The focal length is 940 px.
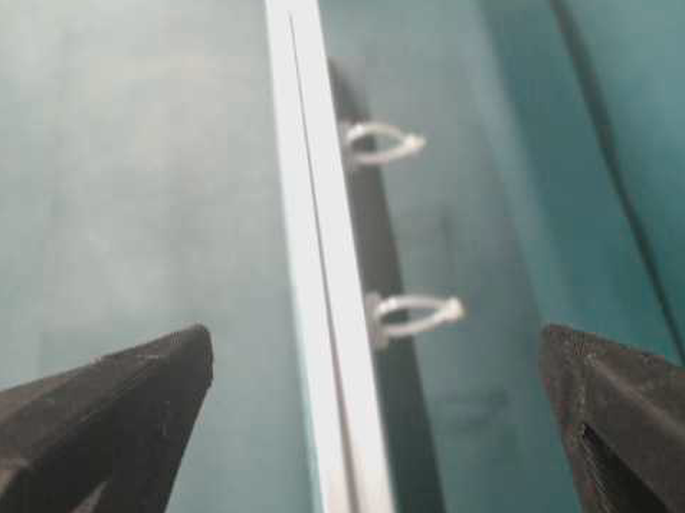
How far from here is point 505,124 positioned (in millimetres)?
549

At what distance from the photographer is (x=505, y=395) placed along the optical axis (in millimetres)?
452

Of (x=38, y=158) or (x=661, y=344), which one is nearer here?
(x=661, y=344)

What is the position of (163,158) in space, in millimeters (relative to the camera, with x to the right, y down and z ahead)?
(-108, -59, 572)

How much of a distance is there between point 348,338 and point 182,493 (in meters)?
0.11

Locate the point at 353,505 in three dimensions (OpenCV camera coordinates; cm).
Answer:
(0.4, 10.2, 37.9)

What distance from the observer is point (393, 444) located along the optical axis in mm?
445

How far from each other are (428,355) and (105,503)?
0.35 meters

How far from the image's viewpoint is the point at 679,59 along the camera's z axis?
0.56 m

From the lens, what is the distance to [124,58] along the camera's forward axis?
629 millimetres

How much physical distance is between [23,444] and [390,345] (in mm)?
386

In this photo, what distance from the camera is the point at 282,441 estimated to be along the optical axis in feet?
1.49

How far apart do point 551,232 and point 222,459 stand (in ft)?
0.69

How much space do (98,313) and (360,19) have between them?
0.26m

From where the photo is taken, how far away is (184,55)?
623 mm

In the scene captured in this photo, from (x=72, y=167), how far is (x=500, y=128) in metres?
0.26

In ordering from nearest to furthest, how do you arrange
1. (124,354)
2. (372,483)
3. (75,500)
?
(75,500) → (124,354) → (372,483)

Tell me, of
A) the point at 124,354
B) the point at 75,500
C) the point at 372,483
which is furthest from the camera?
the point at 372,483

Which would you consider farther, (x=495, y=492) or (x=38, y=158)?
(x=38, y=158)

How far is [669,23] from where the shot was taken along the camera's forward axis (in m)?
0.58

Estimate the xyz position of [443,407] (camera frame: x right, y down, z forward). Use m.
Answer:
(0.050, 0.074, 0.453)

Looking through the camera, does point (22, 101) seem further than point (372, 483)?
Yes

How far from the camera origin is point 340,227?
1.484 feet
